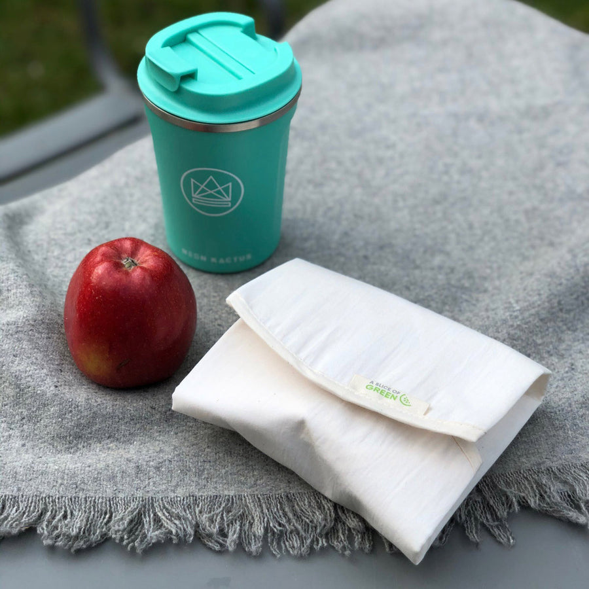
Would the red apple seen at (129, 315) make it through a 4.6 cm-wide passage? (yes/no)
No.
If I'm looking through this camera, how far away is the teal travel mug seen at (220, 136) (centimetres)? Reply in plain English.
The camera is separated from the teal travel mug seen at (220, 136) by 59.0 cm.
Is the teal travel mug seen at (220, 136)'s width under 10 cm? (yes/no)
Yes.
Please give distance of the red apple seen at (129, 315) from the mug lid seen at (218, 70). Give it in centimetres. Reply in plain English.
As the crow flies, the red apple seen at (129, 315) to the mug lid seen at (218, 70) is 14.4 cm.
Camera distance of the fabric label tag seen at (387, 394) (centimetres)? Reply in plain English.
Looking through the camera, the fabric label tag seen at (387, 394) is about 54.1 cm away.
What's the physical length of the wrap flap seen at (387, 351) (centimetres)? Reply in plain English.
Based on the photo, the length of the wrap flap seen at (387, 351) is estimated at 16.9 cm.
